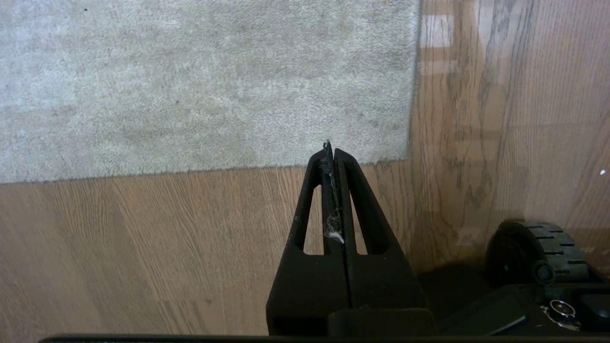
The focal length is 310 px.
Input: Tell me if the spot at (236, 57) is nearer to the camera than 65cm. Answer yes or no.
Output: Yes
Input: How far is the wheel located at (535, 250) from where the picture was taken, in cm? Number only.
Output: 43.1
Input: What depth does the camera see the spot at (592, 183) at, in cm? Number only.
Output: 48.7
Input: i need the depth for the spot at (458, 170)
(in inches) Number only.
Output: 19.2
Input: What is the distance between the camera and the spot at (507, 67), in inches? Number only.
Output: 16.5
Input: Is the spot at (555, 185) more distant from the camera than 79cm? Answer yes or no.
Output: No
